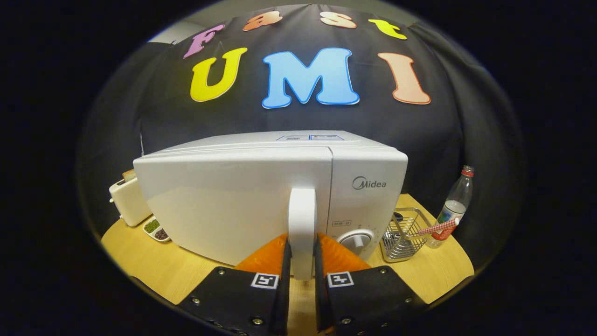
**Is point (422, 242) further away from the camera than point (282, 99)? Answer yes or no.**
no

**Report the depth value at point (299, 78). Measure in inches.**
about 17.3 inches

**Depth check: which is nearer the camera, point (270, 259) or point (319, 101)?**
point (270, 259)

**Quick one: depth of point (339, 239) (inches)?**
about 5.5 inches

**depth from camera for point (219, 273)
Measure in inches.**
about 2.4 inches

**From point (339, 239), how far is point (270, 259) (inches)?**
about 3.1 inches

